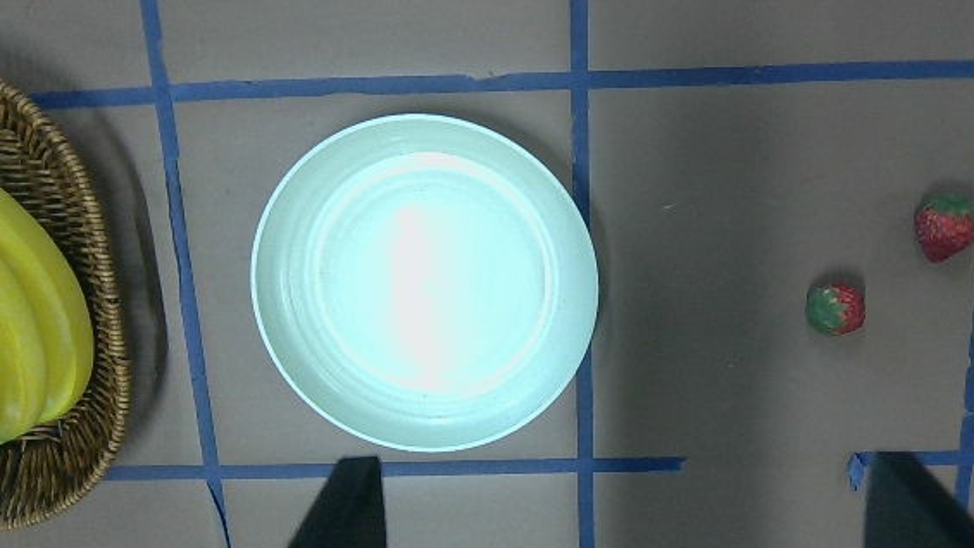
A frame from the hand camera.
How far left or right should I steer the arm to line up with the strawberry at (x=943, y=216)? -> right: 18.9 cm
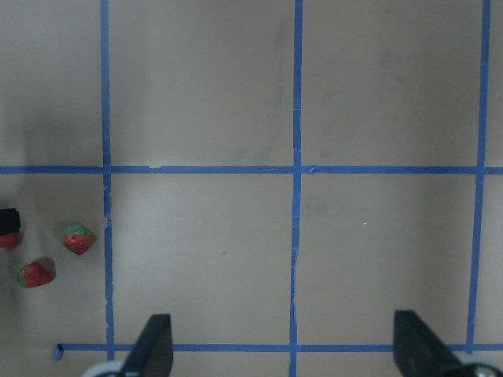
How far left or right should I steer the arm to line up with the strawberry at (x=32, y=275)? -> left: 28.6 cm
